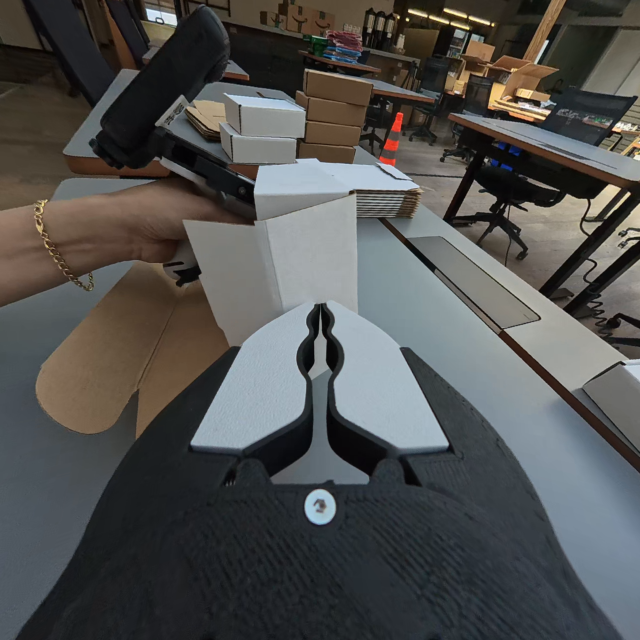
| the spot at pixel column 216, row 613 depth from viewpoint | 0.038 meters |
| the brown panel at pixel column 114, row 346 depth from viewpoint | 0.180 meters |
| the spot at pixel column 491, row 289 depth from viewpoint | 0.463 meters |
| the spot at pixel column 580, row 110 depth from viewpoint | 1.860 meters |
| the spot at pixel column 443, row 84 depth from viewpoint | 4.306 meters |
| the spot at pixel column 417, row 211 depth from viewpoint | 0.655 meters |
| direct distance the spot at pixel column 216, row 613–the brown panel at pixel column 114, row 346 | 0.188 meters |
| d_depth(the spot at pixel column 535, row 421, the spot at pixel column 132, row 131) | 0.093 meters |
